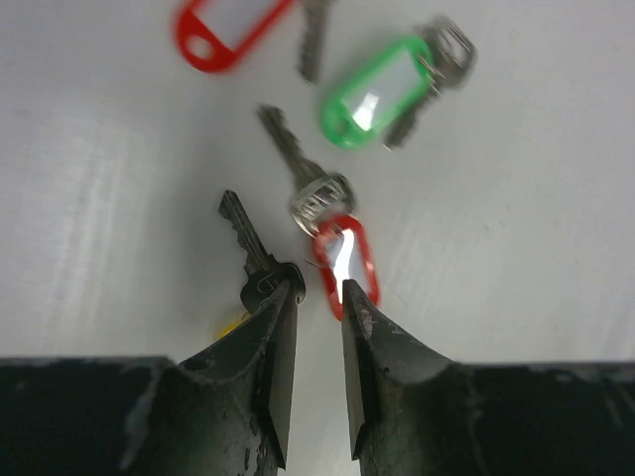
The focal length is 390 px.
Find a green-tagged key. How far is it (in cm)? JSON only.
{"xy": [395, 79], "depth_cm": 14.0}
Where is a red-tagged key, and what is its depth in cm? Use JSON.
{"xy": [340, 243], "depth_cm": 15.2}
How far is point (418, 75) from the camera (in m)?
0.142
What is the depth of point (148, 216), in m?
0.126
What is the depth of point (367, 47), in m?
0.136
